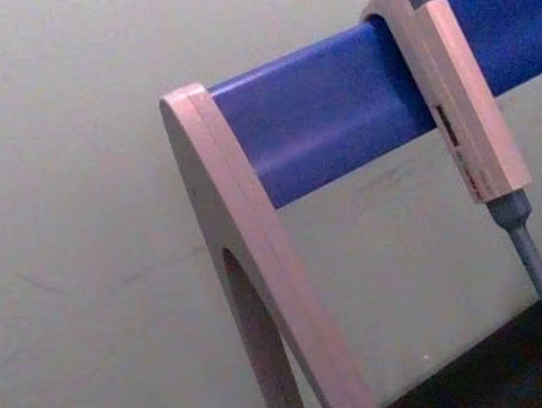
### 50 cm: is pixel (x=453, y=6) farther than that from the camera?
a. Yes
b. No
b.

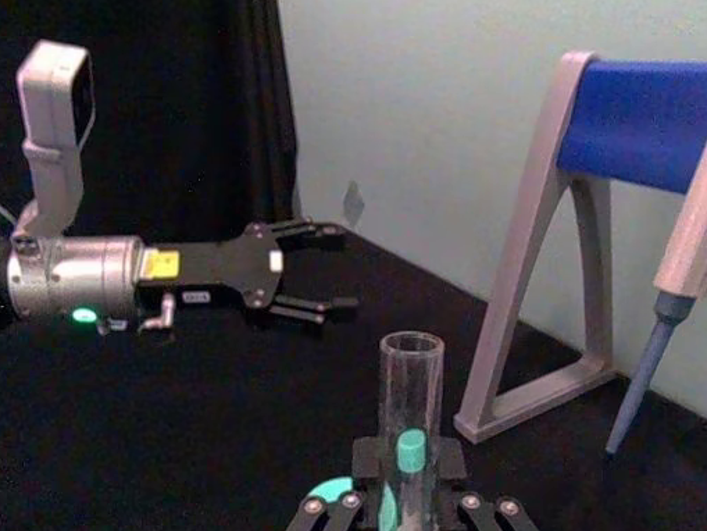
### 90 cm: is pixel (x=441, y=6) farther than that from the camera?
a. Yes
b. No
b.

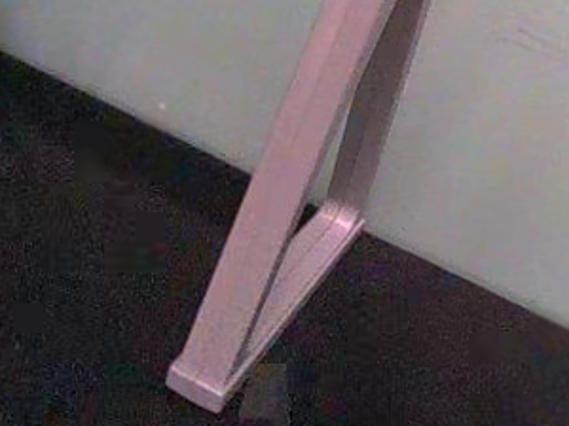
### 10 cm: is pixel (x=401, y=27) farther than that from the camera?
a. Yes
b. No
a.

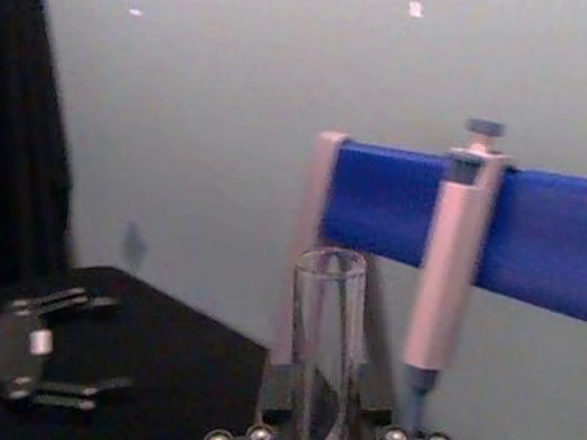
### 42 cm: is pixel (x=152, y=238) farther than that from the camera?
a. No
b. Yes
b.

